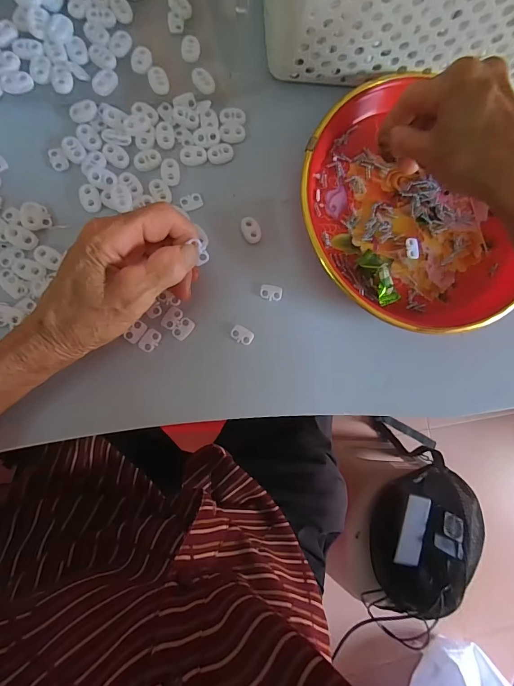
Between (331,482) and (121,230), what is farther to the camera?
(331,482)

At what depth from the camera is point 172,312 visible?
0.935ft

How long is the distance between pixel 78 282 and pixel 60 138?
156mm

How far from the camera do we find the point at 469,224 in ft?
1.065

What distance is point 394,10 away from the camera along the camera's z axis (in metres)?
0.248

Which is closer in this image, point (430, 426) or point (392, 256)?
point (392, 256)

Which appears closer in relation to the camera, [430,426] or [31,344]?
[31,344]

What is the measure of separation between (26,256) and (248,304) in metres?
0.172

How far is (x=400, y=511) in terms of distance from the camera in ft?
2.204

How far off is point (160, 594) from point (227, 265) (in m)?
0.243

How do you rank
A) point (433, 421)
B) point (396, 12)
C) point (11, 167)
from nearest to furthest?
point (396, 12) → point (11, 167) → point (433, 421)

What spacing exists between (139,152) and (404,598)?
0.818 meters

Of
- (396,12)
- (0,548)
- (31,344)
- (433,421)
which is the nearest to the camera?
(31,344)

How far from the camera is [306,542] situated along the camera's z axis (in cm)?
41.7

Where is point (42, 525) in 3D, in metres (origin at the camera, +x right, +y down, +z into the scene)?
(-0.211, 0.179, 0.352)

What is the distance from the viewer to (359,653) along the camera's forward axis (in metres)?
1.105

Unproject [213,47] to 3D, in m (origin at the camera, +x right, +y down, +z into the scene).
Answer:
(-0.037, -0.247, 0.300)

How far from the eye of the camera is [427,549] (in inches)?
25.98

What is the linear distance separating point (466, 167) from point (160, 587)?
343 millimetres

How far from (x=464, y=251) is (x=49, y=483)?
480mm

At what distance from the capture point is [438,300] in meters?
0.317

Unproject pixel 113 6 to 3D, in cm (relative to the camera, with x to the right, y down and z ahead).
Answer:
(-11.6, -27.3, 29.1)

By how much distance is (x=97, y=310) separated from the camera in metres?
0.209
